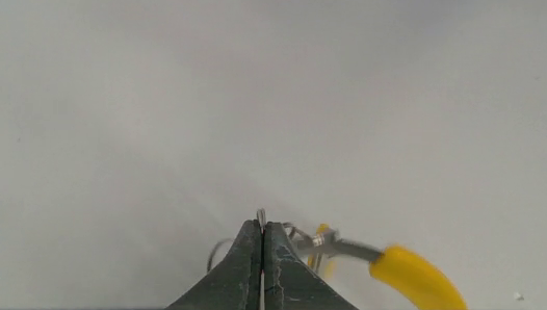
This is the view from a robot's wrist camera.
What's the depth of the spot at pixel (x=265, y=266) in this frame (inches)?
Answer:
4.0 in.
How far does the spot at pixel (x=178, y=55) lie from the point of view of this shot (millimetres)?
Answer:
374 mm.
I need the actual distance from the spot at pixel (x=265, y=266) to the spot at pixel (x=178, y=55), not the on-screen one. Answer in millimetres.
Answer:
301 mm.
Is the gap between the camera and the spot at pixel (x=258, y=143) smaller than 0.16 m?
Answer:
Nope.
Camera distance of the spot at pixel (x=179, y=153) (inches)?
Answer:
12.8 in.
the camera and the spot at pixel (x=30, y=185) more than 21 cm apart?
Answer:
Yep.
